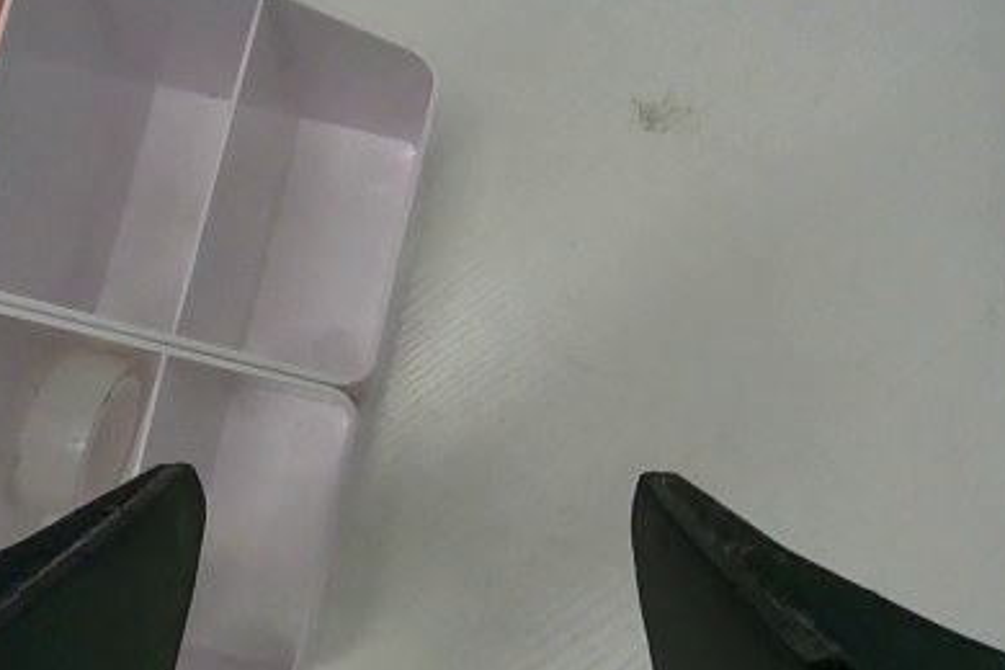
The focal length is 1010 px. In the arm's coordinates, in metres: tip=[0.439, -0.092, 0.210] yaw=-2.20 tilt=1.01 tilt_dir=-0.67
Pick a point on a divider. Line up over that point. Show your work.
Divider: pixel (99, 127)
Going straight down, the gripper lands at: (406, 500)
Error right in the image ≈ -0.091 m
Error up in the image ≈ 0.107 m
Image right, in the arm's axes = (cos(yaw), sin(yaw)) = (cos(-2.20), sin(-2.20)) = (-0.589, -0.808)
Image up, in the arm's axes = (-sin(yaw), cos(yaw)) = (0.808, -0.589)
Move = error right × image right + error up × image up = -0.091 × (-0.589, -0.808) + 0.107 × (0.808, -0.589) = (0.140, 0.011) m
New position = tip + move = (0.439, -0.092) + (0.140, 0.011) = (0.579, -0.081) m
Length of the move = √(0.140² + 0.011²) = 0.140 m
Already lined up (within 0.02 m)? 0.140 ≥ 0.02, so no
